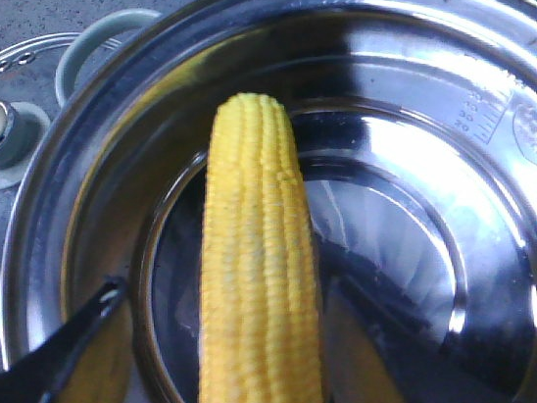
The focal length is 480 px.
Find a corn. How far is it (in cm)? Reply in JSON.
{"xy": [261, 364], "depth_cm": 11.8}
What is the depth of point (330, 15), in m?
0.212
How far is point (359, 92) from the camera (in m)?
0.238
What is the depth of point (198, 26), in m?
0.212
